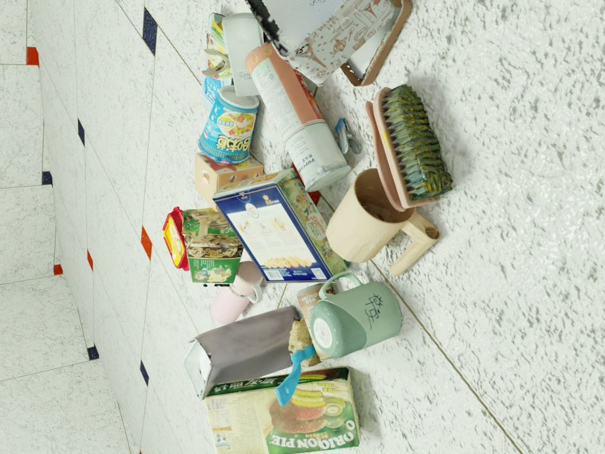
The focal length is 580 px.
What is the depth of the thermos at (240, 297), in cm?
118.0
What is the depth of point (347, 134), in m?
0.79
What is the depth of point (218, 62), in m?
1.04
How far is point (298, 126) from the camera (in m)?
0.79
